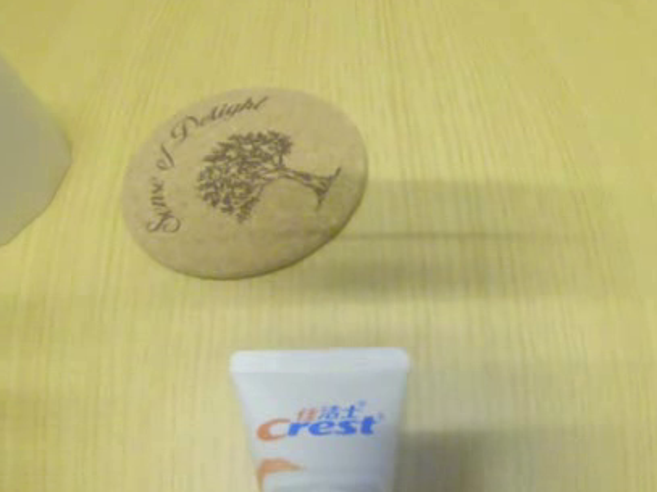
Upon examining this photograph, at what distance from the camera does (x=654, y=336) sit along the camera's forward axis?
0.156 meters

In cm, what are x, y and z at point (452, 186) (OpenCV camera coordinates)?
(4.7, -2.7, 19.4)

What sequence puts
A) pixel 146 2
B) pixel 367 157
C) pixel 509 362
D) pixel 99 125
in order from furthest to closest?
pixel 146 2 → pixel 99 125 → pixel 367 157 → pixel 509 362

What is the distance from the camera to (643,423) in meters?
0.141

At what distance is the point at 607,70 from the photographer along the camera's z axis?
0.226m

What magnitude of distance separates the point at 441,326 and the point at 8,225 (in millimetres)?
182

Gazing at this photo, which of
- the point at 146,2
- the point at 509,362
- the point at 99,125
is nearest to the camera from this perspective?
the point at 509,362

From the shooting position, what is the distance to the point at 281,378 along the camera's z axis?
119 mm

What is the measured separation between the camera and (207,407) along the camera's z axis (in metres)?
0.157

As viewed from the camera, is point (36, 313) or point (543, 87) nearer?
point (36, 313)

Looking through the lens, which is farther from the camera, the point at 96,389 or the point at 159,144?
the point at 159,144

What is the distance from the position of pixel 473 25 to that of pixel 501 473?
0.244 m

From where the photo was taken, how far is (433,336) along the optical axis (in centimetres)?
16.4

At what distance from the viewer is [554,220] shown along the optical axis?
0.599ft

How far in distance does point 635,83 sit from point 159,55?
0.245 meters

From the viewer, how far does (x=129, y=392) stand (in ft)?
0.531

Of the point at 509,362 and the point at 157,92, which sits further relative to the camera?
the point at 157,92

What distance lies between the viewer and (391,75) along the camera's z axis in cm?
23.0

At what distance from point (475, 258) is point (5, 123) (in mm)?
186

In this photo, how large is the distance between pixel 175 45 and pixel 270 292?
0.605ft

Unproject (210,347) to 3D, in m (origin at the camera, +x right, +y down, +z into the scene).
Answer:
(-0.040, 0.038, 0.168)

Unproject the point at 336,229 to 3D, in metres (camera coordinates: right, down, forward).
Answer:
(0.003, -0.007, 0.185)

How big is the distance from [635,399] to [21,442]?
0.726ft
